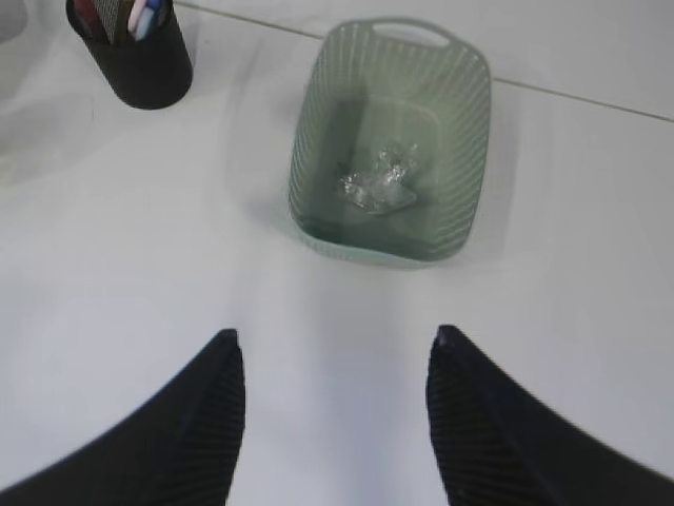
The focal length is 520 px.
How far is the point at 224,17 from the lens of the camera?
0.546 m

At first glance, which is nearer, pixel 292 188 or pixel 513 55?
pixel 292 188

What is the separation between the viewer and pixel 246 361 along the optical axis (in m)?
0.452

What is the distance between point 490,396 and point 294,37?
52.0 centimetres

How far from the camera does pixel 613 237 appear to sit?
508 mm

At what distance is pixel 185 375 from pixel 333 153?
0.430 meters

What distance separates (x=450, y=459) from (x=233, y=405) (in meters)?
0.045

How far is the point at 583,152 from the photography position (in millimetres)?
531

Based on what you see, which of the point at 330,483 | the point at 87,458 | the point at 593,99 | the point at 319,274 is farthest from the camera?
the point at 593,99

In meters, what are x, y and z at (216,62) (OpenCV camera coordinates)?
(-0.126, -0.174, 0.531)

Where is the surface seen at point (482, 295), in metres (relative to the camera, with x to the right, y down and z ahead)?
(0.134, 0.058, 0.483)

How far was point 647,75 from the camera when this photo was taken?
1.847ft

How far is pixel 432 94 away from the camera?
0.510 m

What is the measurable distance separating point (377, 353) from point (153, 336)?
0.646ft

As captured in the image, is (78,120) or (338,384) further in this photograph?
(78,120)

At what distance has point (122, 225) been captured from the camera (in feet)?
1.566

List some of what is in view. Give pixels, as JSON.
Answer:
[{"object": "crumpled clear plastic sheet", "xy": [379, 185]}]

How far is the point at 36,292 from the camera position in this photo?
0.455m
